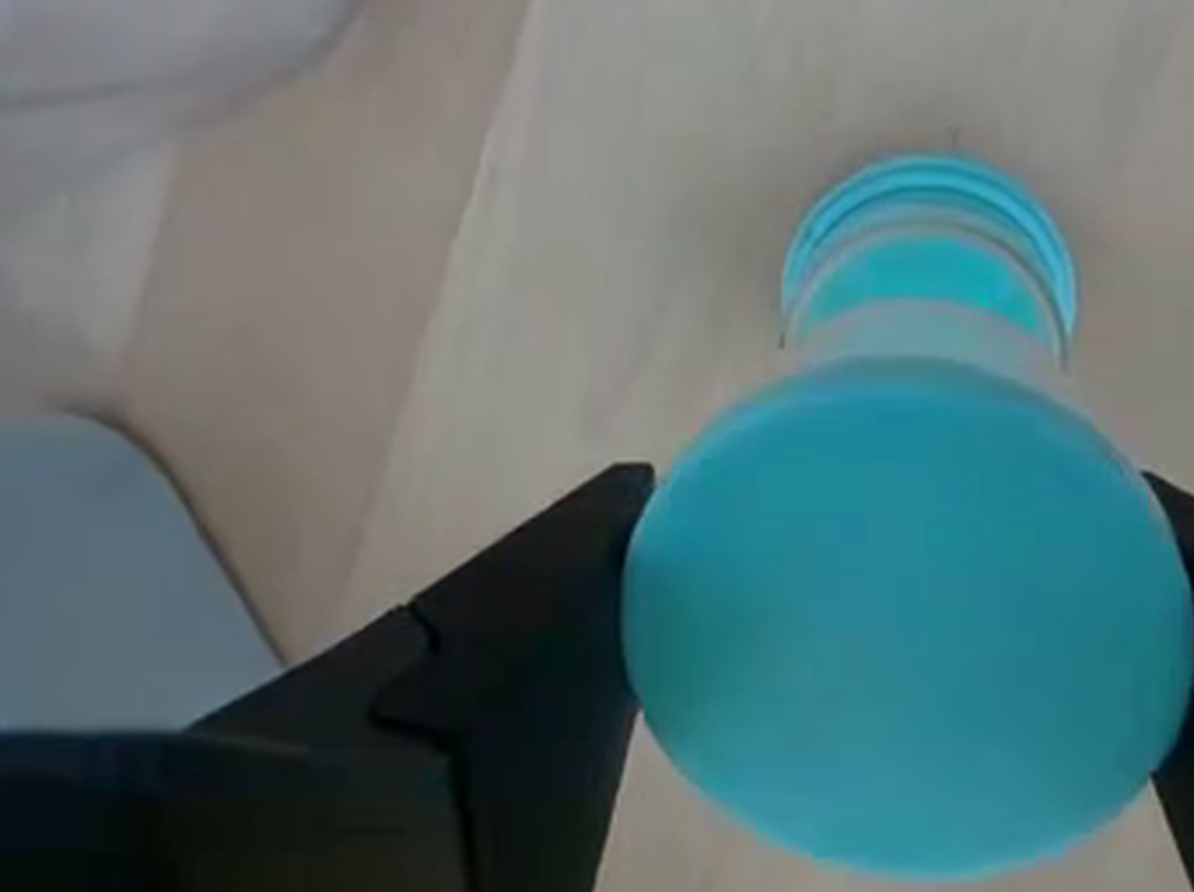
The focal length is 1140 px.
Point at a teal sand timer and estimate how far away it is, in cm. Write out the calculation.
Pixel: (912, 596)
Edge pixels: (624, 634), (1117, 452)
Size in pixels = sqrt((1117 - 624)^2 + (634 - 452)^2) = 526 px
Actual size ≈ 3.9 cm
Distance from the camera = focal length * actual size / size in pixels = 1140 * 3.9 / 526 = 8.5 cm
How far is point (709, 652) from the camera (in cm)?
8.7
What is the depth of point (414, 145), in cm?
17.6
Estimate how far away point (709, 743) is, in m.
0.089
